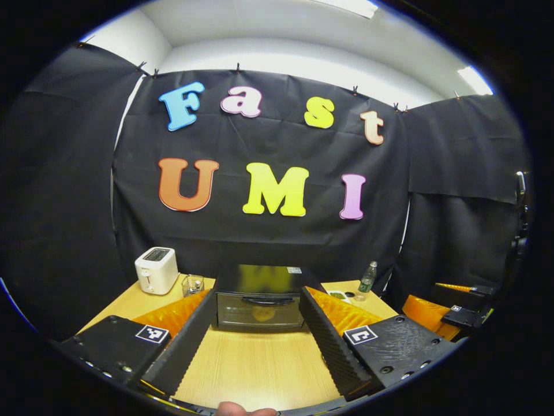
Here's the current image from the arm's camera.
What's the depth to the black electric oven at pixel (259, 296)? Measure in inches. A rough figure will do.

17 in

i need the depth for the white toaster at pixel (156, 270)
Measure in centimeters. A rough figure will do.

52 cm

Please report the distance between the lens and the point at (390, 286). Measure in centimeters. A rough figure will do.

98 cm

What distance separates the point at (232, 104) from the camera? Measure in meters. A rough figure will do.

0.85 m

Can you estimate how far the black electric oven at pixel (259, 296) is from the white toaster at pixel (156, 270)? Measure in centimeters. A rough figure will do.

39 cm

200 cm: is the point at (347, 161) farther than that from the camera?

no

